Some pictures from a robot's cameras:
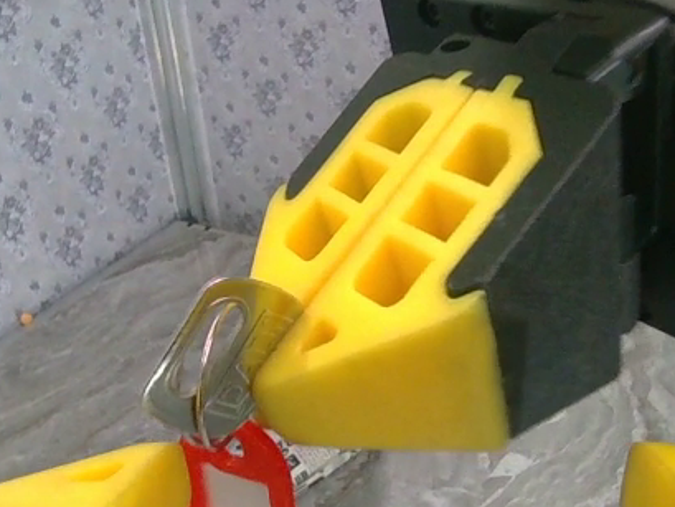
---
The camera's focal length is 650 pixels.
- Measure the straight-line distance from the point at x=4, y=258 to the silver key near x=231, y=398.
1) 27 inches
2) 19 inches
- 1
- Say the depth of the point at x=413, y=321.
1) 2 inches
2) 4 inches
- 2
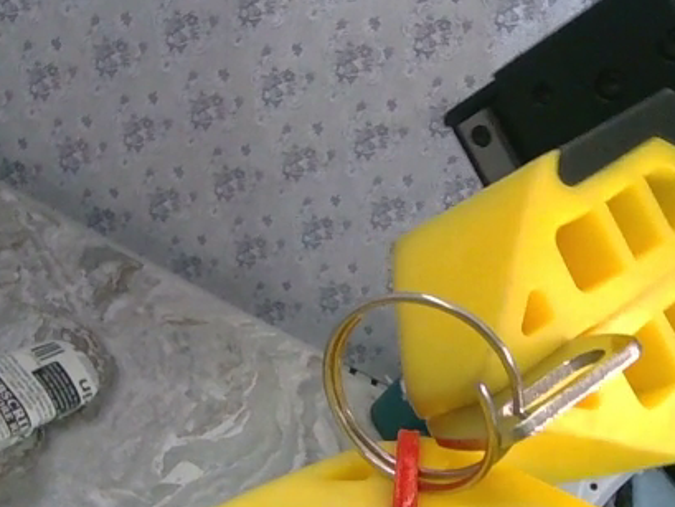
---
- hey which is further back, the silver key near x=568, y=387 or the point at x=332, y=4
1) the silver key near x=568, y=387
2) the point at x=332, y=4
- 2
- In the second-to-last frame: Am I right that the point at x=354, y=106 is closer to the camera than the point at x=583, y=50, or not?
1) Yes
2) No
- 2
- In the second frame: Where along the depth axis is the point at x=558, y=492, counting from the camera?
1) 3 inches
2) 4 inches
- 1
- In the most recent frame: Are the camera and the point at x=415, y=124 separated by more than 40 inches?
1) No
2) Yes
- 1
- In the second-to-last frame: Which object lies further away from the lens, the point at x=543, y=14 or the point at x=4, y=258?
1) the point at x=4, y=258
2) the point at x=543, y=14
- 1
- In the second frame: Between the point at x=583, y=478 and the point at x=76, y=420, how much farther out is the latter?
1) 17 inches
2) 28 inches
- 1
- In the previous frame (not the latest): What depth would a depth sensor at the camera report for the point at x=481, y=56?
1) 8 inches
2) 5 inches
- 2
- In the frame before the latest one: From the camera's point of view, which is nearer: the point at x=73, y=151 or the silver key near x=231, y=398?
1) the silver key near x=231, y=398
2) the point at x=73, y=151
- 1
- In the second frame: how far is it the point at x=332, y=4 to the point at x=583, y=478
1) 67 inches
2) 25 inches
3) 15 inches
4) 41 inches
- 2
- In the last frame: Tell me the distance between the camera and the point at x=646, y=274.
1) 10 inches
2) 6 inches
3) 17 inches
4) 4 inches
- 4
